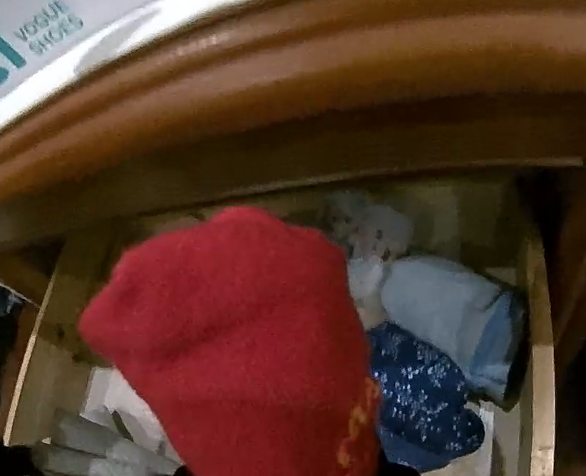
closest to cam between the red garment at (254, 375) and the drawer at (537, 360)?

The red garment is in front.

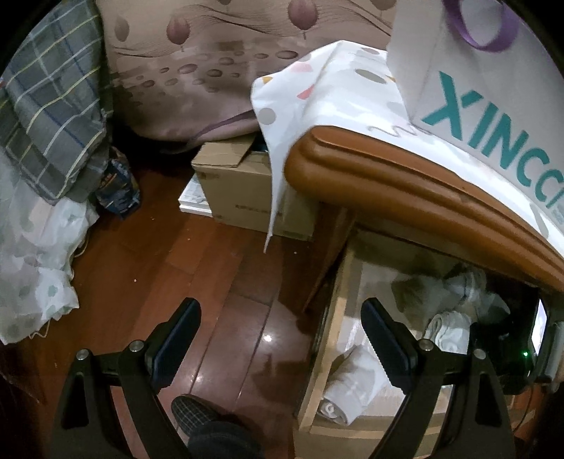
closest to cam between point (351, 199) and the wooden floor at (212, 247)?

Point (351, 199) is in front.

